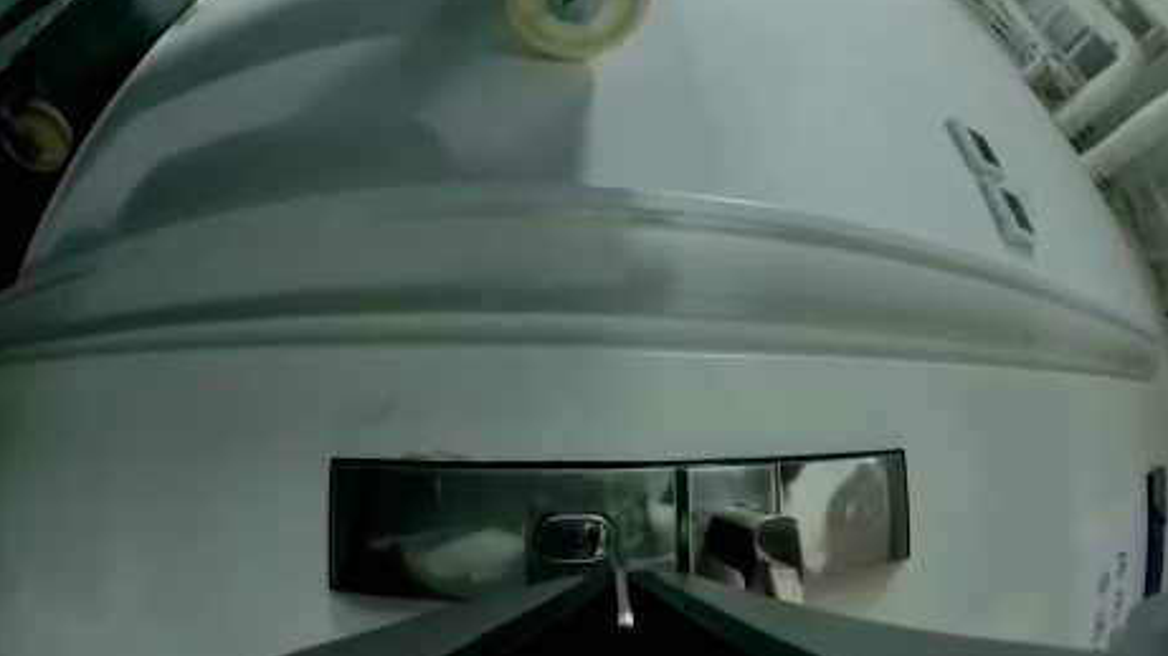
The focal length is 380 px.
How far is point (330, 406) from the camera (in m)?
0.177
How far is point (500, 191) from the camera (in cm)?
22.5
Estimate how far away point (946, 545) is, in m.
0.194
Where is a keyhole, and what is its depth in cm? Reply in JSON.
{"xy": [576, 543], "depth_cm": 16.3}
